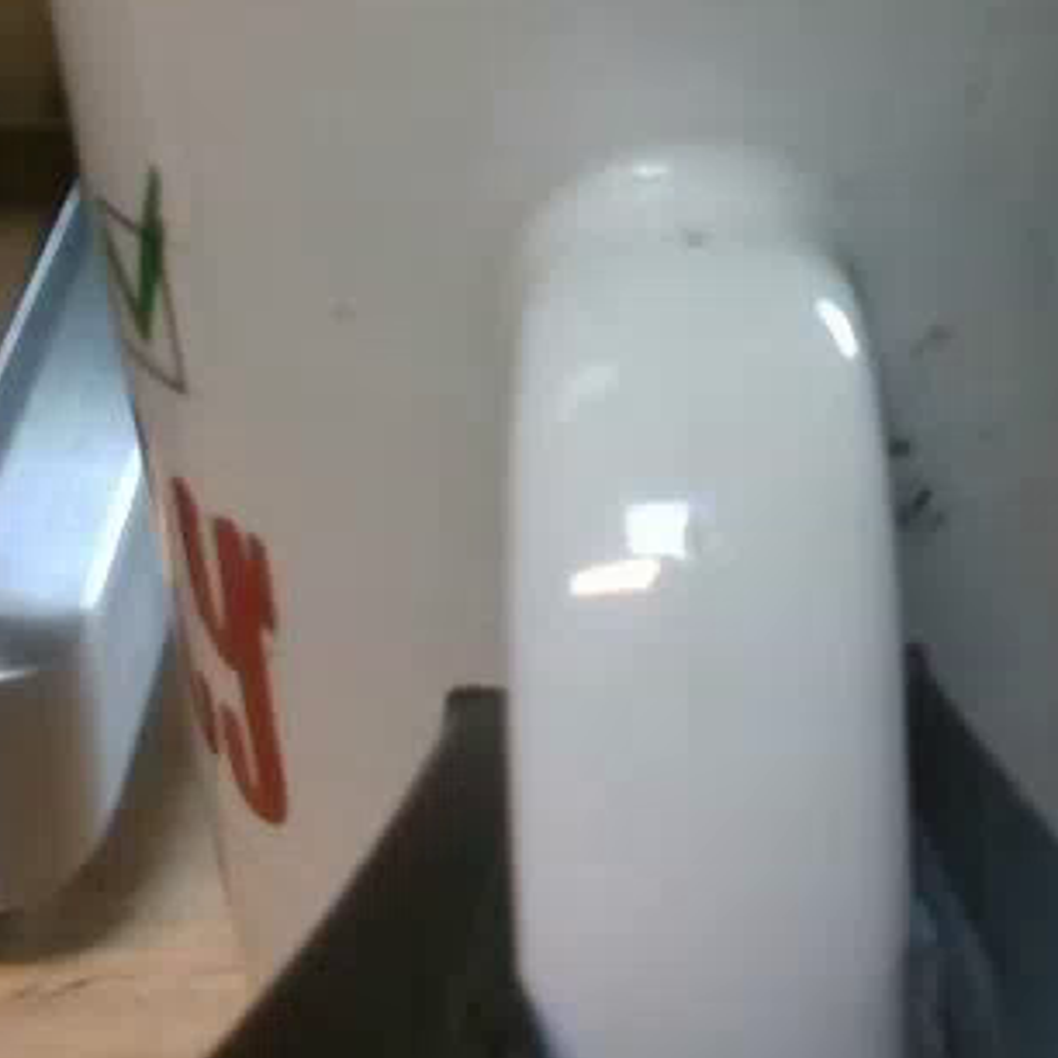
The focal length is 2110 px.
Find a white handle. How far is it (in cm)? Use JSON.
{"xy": [707, 624], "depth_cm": 8.9}
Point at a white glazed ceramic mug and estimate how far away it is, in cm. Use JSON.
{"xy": [669, 157], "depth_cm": 11.6}
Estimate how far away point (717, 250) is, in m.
0.105
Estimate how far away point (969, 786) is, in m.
0.094
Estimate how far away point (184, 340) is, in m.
0.133
